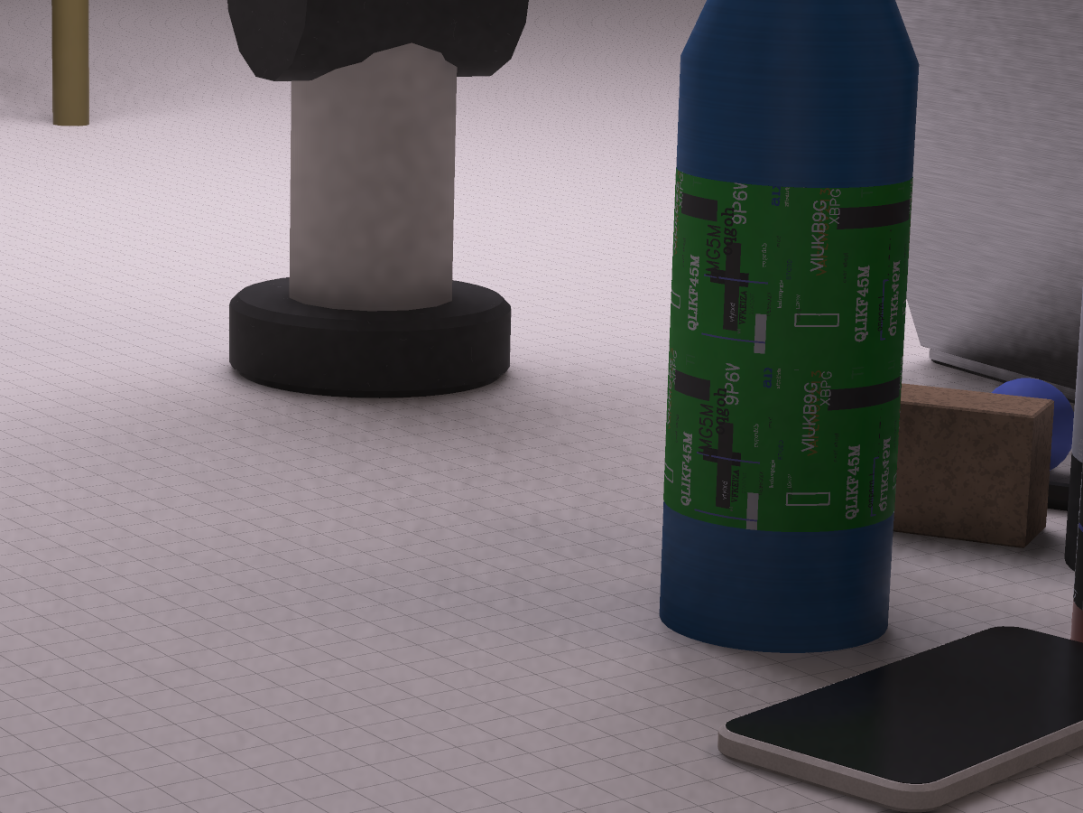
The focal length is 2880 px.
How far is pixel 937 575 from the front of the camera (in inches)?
40.11

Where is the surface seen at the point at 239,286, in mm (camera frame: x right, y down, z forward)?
(-162, -64, 1546)

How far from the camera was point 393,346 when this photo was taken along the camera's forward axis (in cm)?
127.4

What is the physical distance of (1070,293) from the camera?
4.173ft

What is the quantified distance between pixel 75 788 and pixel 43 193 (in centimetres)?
111.8

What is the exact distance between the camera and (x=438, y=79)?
1.288 metres

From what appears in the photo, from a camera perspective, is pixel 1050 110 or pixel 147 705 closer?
pixel 147 705

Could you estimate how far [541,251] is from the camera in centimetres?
168.8

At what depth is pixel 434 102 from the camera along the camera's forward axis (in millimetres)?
1289

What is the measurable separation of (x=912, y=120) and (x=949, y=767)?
0.223m

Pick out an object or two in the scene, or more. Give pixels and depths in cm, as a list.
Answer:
- phone [925, 722]: 83.3 cm

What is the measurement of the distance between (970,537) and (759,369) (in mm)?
193

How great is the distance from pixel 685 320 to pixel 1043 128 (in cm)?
36.2

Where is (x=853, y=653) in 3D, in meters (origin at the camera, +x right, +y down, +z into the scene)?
(0.100, 0.079, 0.925)

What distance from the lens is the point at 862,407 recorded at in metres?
0.914

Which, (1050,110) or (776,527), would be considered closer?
(776,527)

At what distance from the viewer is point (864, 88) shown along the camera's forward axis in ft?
2.917
